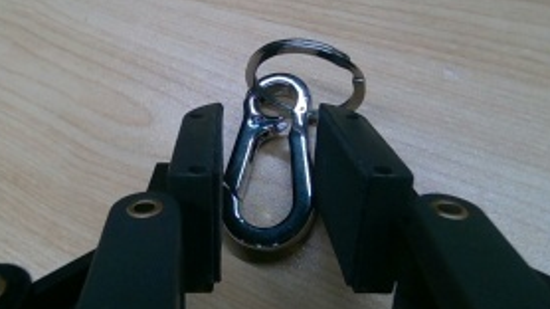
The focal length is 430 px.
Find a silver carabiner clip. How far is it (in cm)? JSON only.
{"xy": [262, 127], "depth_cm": 9.9}
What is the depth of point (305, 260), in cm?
10.0
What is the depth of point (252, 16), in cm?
14.2
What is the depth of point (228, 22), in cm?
14.2
